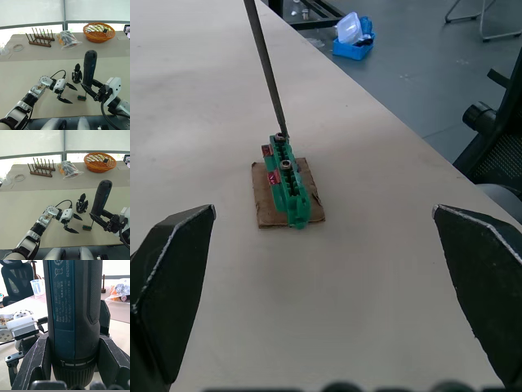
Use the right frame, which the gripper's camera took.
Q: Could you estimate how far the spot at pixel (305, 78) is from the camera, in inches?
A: 8.9 in
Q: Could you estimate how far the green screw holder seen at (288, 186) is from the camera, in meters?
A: 0.132 m
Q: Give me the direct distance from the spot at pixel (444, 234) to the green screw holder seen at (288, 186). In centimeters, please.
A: 6.3 cm
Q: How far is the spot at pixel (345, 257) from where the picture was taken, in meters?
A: 0.127 m
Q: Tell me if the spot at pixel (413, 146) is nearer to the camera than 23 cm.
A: yes
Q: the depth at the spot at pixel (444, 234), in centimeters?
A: 9.8 cm
